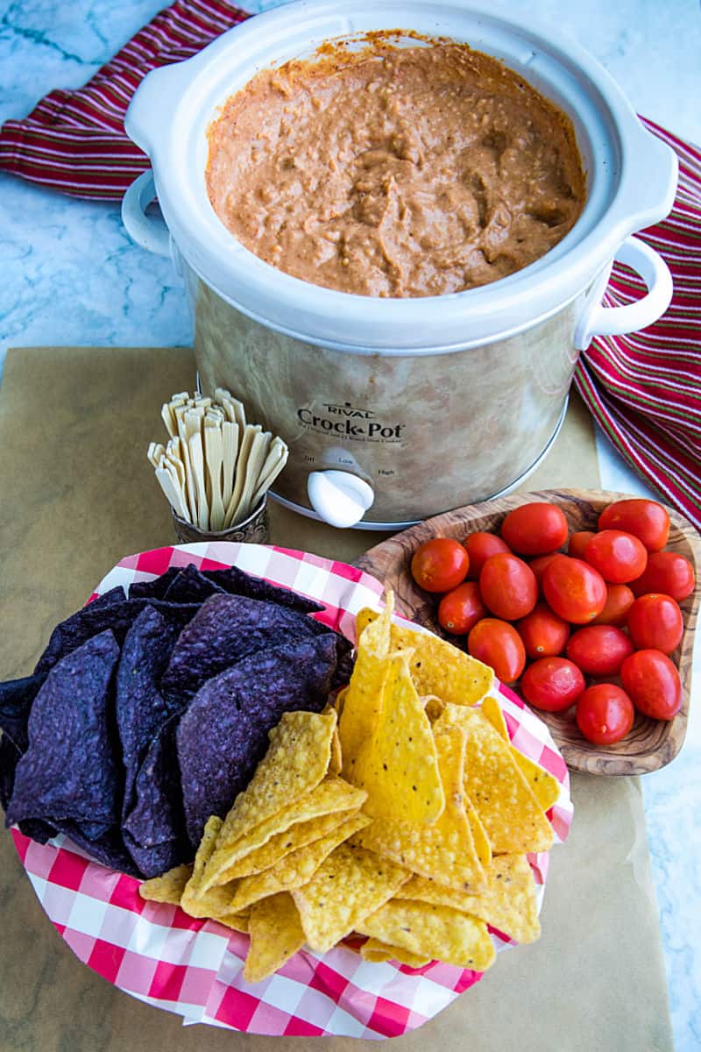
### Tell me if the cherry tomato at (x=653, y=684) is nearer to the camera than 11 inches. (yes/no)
no

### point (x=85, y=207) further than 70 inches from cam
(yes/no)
no

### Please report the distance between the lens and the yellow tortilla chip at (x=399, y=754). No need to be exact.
22 inches from the camera.

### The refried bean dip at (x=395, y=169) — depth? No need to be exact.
26 inches.

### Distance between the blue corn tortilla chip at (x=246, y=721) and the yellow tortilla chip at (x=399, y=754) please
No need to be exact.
Approximately 3 inches.

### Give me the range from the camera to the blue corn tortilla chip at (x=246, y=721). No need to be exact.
Around 23 inches.

